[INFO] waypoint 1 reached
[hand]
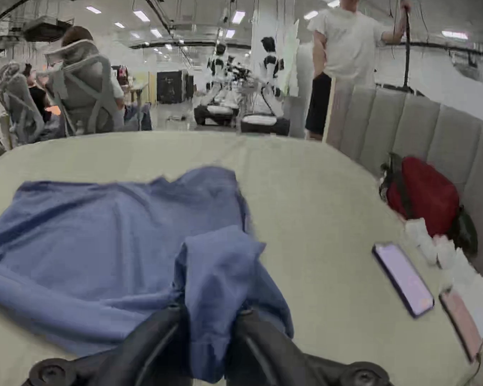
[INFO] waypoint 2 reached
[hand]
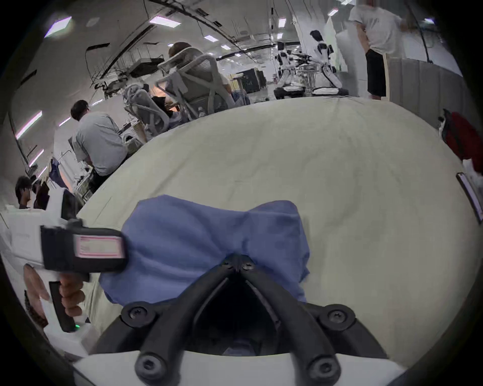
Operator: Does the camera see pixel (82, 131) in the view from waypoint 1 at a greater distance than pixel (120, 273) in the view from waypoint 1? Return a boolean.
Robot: true
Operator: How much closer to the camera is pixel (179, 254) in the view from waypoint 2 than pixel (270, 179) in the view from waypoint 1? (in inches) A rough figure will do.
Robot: 16 inches
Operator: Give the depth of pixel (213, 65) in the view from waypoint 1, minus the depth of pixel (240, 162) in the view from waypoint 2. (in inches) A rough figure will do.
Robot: 108 inches
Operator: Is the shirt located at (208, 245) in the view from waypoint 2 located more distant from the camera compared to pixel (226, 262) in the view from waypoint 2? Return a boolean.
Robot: true
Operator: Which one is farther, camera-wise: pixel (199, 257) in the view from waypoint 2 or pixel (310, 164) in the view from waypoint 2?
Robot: pixel (310, 164) in the view from waypoint 2
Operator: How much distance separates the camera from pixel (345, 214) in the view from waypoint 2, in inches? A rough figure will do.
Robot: approximately 5 inches
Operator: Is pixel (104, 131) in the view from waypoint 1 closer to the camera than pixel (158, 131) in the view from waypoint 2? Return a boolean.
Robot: true
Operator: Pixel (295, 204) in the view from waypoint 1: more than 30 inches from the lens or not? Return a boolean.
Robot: false
